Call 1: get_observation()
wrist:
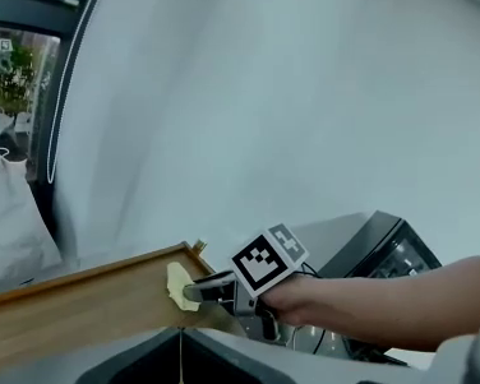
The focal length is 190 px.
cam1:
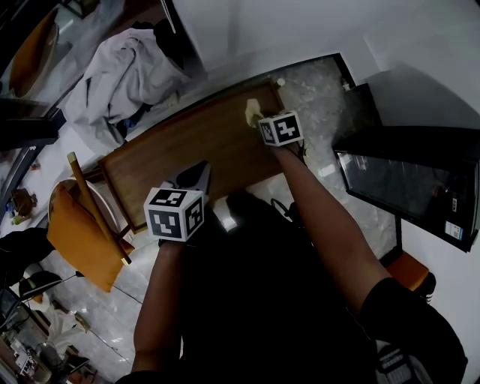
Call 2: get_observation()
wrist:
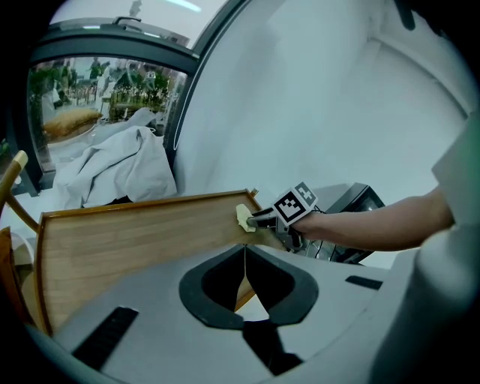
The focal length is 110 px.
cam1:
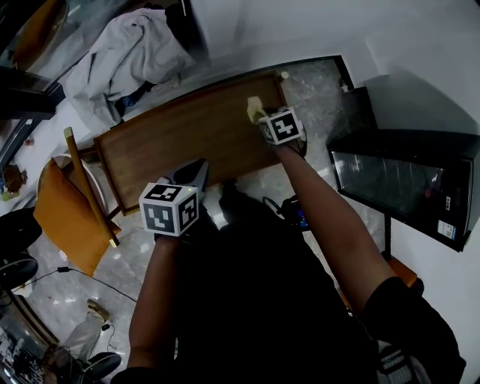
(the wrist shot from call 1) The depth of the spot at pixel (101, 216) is 0.367 metres.
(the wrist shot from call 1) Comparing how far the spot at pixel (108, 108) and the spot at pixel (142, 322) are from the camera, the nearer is the spot at pixel (142, 322).
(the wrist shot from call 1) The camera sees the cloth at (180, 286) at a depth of 0.300 metres.
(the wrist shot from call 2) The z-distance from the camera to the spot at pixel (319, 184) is 0.995 metres.
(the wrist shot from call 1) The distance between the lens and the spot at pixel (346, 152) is 1.070 metres.
